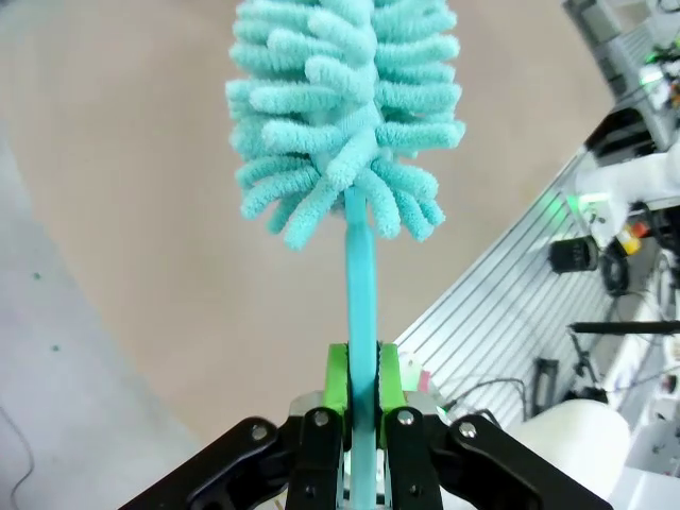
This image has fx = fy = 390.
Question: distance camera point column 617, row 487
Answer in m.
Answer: 0.467 metres.

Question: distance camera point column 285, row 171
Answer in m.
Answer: 0.124 metres.

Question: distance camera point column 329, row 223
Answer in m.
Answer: 0.451 metres.

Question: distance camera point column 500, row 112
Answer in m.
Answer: 0.591 metres.

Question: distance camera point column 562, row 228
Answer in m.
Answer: 0.847 metres.

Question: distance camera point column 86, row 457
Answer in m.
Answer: 0.862 metres.

